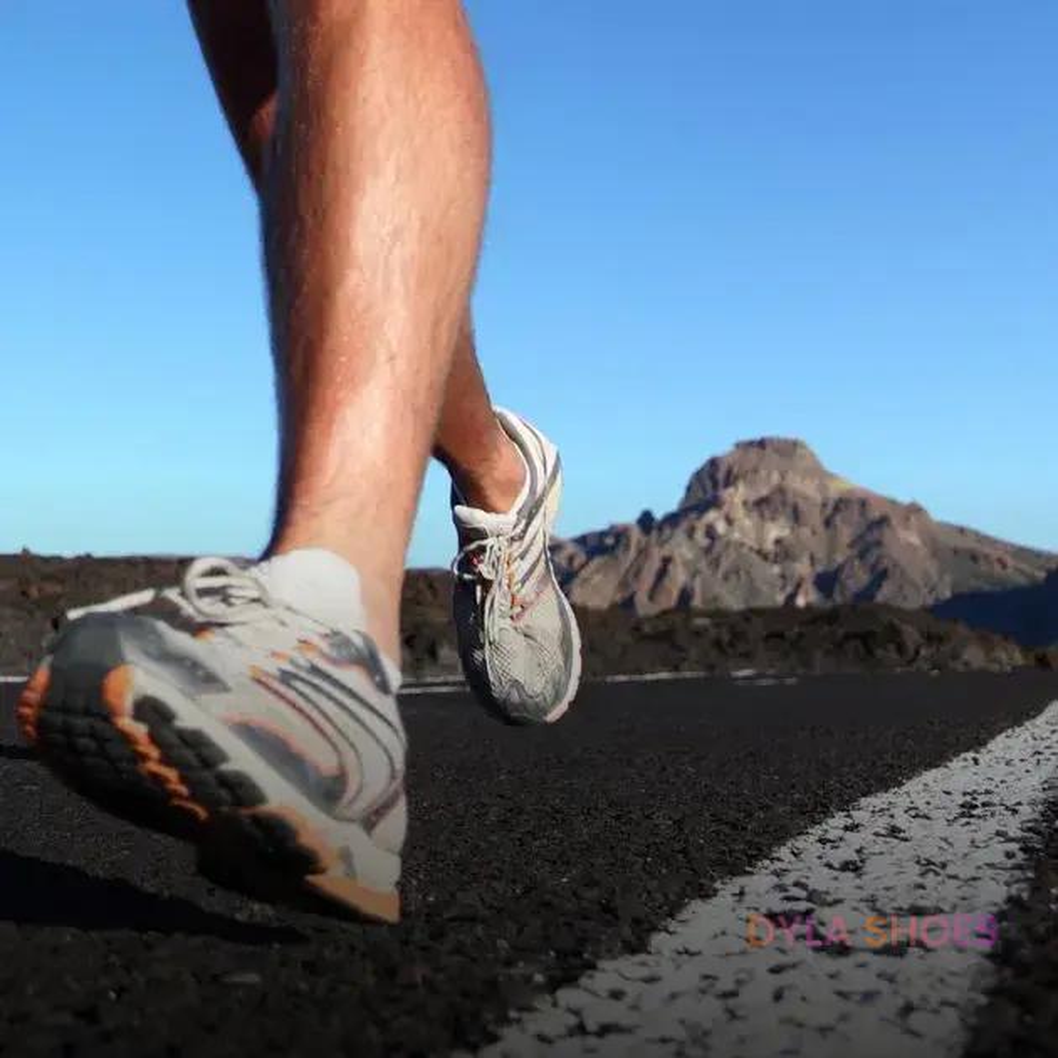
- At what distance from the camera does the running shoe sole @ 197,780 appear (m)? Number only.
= 1.35
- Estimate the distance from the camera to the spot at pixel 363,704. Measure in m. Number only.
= 1.45
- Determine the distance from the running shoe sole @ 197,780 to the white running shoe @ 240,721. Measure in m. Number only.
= 0.05
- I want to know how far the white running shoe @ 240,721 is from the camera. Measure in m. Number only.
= 1.37
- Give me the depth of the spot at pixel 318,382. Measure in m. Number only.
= 1.55
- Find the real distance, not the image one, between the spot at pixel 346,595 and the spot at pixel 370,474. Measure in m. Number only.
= 0.09
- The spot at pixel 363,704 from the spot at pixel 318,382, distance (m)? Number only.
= 0.24
